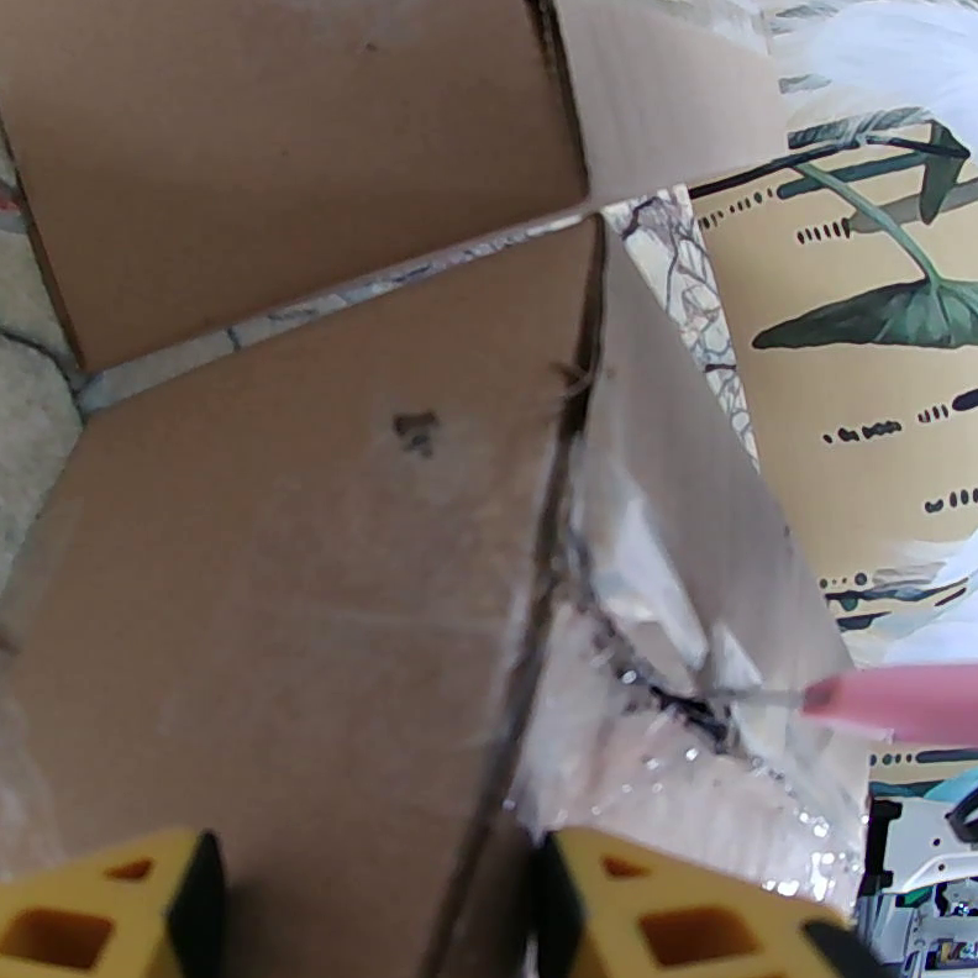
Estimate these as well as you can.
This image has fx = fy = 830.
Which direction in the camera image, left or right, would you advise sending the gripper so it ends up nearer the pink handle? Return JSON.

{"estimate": "right"}

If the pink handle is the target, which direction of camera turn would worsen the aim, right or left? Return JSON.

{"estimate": "left"}

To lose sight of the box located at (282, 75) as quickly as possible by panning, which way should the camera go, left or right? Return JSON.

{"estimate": "right"}

